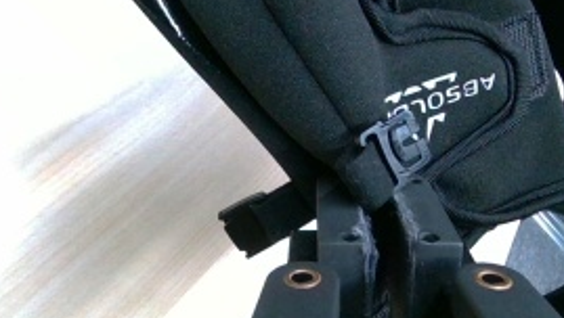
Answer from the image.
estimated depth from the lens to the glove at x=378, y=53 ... 10 cm
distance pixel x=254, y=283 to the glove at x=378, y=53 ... 14 cm
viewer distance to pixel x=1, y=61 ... 20 cm
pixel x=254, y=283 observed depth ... 21 cm
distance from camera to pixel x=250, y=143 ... 24 cm
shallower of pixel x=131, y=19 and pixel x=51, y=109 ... pixel x=51, y=109
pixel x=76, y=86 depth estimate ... 21 cm
